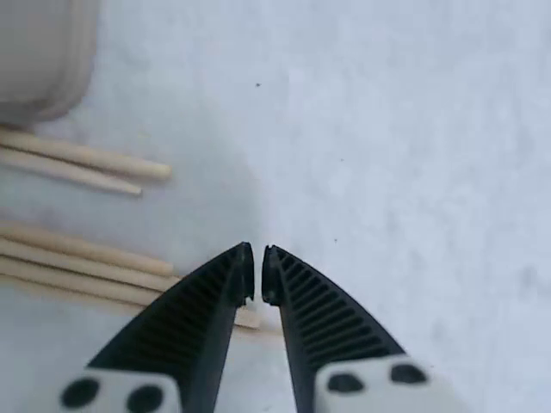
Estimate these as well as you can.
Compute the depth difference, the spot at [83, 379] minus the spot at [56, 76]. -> around -2.6 inches
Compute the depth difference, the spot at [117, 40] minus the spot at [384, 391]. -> around 3.0 inches
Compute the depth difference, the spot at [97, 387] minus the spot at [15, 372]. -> around -4.2 inches
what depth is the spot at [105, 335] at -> around 7.0 inches
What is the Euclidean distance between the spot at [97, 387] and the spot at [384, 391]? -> around 2.2 inches
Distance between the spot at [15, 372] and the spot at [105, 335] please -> around 2.0 inches
